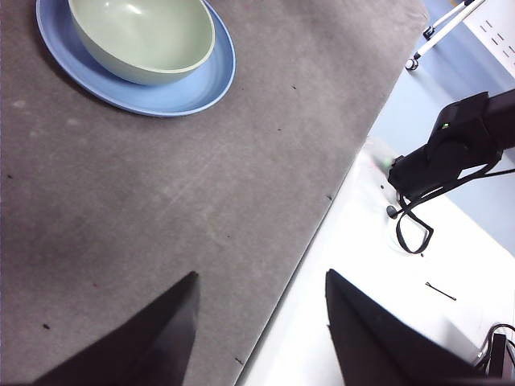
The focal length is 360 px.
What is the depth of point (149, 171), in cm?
35.5
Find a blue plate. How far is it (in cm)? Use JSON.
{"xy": [195, 92], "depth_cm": 40.9}
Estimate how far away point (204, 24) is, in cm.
40.6
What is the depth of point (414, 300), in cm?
46.0
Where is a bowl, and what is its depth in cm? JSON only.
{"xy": [150, 42], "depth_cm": 41.0}
